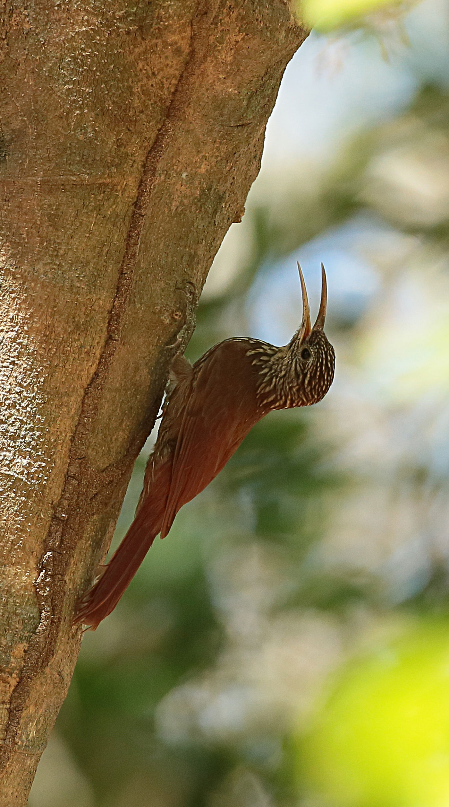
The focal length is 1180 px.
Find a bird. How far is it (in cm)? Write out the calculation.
Pixel: (213, 431)
Edge pixels: (74, 621), (326, 279)
Size in pixels = √((326 - 74)² + (621 - 279)²) = 425 px
Actual size ≈ 21.0 cm
Depth = focal length × actual size / size in pixels = 1180 × 21.0 / 425 = 58.3 cm
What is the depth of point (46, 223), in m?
0.457
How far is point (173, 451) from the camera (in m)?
0.577
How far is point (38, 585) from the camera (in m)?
0.469
